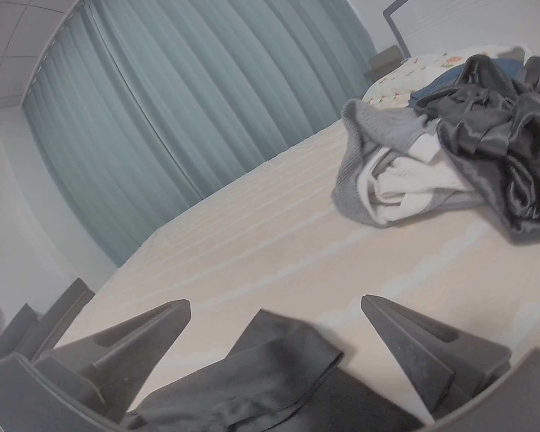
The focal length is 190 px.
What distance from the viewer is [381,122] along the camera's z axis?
6.35 inches

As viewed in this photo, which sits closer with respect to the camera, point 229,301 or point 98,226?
point 229,301

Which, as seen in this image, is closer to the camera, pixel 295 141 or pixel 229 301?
pixel 229 301

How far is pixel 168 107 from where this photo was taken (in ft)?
3.87

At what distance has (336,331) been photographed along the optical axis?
120 millimetres

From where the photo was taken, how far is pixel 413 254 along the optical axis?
12.9cm

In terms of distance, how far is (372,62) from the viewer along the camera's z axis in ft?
3.30

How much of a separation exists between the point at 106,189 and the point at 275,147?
1.69m

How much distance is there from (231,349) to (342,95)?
1492 millimetres

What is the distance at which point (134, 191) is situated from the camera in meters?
1.50

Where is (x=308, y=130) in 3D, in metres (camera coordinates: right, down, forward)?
(0.270, -0.598, 1.229)

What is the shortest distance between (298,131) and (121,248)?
2.27m

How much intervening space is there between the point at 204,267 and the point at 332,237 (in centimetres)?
24.2

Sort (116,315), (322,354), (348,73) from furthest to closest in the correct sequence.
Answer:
(348,73)
(116,315)
(322,354)

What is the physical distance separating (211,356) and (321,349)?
0.12m

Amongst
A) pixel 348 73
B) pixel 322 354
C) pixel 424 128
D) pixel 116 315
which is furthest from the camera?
pixel 348 73

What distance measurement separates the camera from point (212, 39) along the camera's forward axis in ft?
3.12

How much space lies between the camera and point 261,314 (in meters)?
0.17

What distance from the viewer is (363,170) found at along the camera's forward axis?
0.18 meters

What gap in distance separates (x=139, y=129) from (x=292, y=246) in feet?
5.45

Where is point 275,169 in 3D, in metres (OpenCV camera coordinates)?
(0.024, -0.181, 0.720)

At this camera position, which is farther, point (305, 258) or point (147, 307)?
point (147, 307)

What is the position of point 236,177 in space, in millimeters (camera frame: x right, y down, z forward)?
(-257, -290, 1395)
